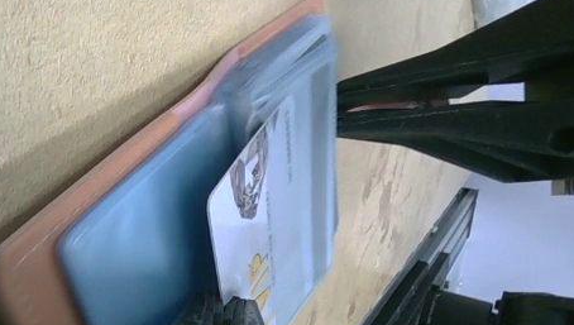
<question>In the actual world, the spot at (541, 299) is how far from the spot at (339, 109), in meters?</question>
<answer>0.364</answer>
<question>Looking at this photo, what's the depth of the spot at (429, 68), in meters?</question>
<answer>0.190</answer>
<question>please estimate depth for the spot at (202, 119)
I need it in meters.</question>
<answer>0.133</answer>
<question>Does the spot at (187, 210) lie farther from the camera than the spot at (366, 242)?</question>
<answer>No</answer>
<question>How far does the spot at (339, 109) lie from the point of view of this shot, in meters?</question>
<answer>0.207</answer>
